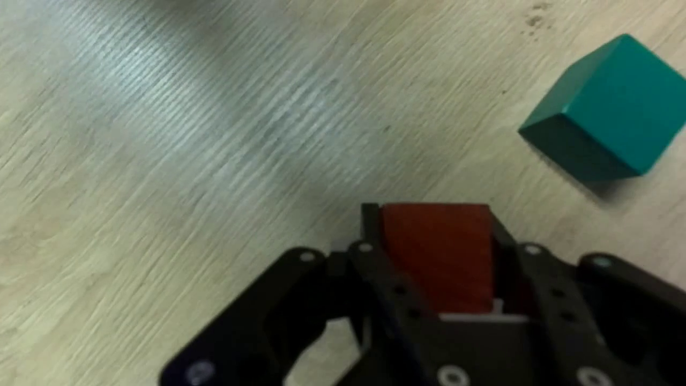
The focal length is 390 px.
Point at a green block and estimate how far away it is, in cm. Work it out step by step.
Location: (627, 113)
Endpoints: (561, 74), (661, 154)
Apparent span = √((661 − 561)² + (154 − 74)²) = 128 px
Physical span ≈ 6.7 cm
Depth = focal length × physical span / apparent span = 390 × 6.7 / 128 = 20.4 cm
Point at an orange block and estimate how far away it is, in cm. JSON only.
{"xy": [439, 257], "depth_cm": 14.1}
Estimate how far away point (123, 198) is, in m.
0.233
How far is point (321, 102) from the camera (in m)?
0.236
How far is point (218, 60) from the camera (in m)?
0.236
